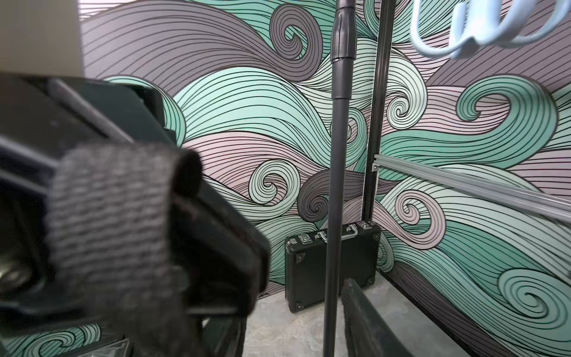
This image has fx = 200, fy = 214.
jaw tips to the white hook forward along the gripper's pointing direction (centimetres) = 8.9
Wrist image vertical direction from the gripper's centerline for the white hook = up
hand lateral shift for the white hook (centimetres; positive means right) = 11.7
